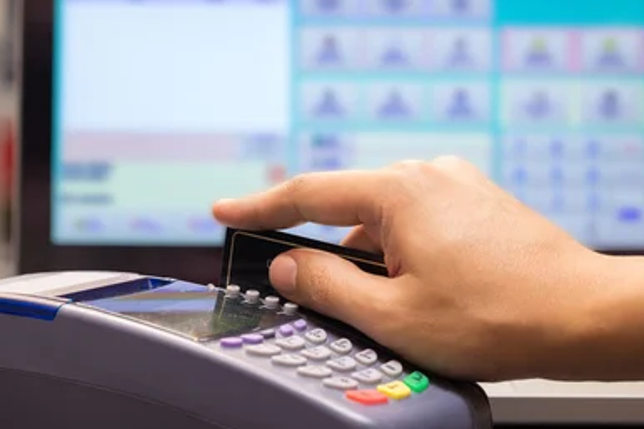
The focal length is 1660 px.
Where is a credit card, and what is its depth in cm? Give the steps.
Position in the image: (271, 246)
Opposite edges: (222, 257), (381, 256)
Apparent size = sqrt((381 - 222)**2 + (257 - 256)**2) = 159 px
Actual size ~ 5.8 cm
Distance = focal length * actual size / apparent size = 1660 * 5.8 / 159 = 60.6 cm
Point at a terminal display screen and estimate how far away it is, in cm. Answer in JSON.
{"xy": [351, 72], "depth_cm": 86.5}
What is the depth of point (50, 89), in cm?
86.9
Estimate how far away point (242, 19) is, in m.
0.869
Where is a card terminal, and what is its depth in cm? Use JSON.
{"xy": [192, 393], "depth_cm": 52.0}
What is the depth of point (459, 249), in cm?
55.3
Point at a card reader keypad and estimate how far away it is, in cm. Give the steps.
Position in the image: (327, 359)
Opposite edges: (222, 339), (421, 393)
Apparent size = sqrt((421 - 222)**2 + (393 - 339)**2) = 206 px
Actual size ~ 6.6 cm
Distance = focal length * actual size / apparent size = 1660 * 6.6 / 206 = 53.2 cm
